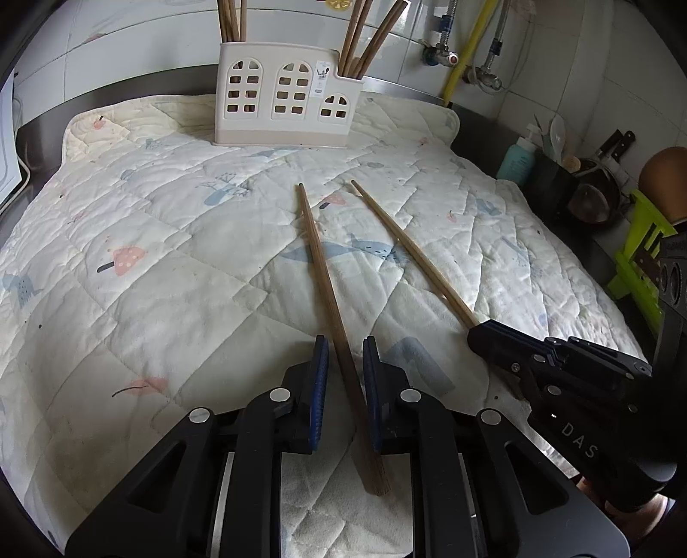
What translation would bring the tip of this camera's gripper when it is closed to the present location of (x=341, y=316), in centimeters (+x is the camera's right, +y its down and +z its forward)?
(-0.2, -1.4, 1.1)

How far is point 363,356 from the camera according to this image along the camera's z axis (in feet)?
0.364

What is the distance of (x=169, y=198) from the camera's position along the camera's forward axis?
185 millimetres

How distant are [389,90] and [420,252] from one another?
15.38 inches

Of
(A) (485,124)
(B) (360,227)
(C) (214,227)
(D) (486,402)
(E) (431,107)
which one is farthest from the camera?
(A) (485,124)

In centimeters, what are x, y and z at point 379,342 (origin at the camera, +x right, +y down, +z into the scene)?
(1.7, 3.4, 13.4)

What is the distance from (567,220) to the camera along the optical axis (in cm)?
42.8

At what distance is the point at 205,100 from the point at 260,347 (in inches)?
15.35

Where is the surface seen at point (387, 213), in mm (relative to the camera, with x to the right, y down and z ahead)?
(37, -57, 229)

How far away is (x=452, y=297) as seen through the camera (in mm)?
166

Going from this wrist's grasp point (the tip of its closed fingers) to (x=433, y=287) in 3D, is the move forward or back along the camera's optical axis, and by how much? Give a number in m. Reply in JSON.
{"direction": "forward", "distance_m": 0.043}

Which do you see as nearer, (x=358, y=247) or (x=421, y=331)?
(x=421, y=331)

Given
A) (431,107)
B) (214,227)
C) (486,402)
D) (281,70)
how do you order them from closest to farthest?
(486,402)
(214,227)
(281,70)
(431,107)

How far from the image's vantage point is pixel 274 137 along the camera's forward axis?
0.992 ft

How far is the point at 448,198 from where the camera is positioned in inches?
11.71

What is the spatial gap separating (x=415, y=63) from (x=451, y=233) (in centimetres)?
42.0

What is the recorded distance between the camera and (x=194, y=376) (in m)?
0.099

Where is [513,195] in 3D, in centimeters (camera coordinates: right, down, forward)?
(28.9, -14.2, 37.5)

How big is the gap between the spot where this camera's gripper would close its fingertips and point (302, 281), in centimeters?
4.7

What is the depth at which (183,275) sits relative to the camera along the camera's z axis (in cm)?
13.5

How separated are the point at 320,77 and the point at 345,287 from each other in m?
0.276

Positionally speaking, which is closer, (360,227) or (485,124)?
(360,227)

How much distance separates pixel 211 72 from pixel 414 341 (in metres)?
0.460

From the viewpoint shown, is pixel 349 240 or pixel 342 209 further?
pixel 342 209

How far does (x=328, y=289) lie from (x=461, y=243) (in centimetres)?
14.4

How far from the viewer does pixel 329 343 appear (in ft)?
0.420

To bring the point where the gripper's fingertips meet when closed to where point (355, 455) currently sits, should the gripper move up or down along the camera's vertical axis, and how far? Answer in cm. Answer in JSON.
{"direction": "down", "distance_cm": 3.8}
